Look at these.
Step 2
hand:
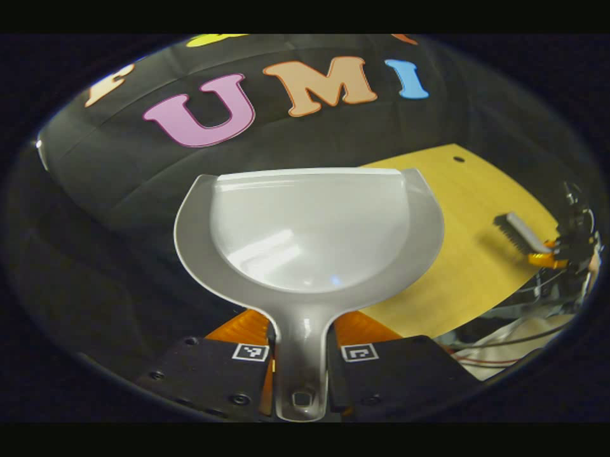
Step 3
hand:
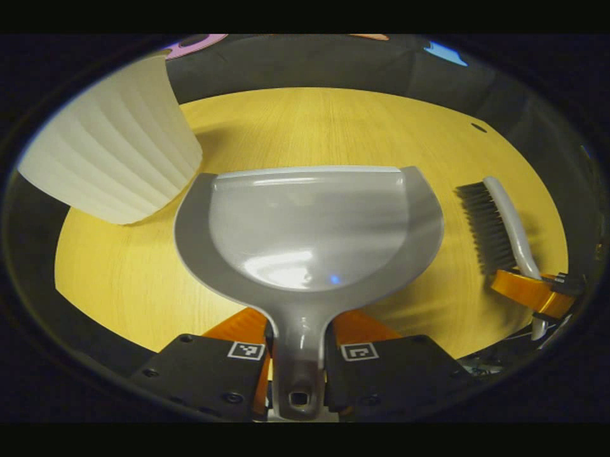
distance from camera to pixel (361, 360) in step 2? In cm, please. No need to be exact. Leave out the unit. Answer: 6
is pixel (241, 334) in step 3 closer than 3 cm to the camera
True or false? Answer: False.
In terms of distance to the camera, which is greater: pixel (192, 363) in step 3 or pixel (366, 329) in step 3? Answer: pixel (366, 329) in step 3
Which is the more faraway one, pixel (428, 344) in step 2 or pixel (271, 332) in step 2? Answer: pixel (271, 332) in step 2
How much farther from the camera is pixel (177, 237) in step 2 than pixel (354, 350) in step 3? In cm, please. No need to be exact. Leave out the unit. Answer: 6
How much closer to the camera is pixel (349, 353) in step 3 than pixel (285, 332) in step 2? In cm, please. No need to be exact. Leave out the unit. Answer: 4
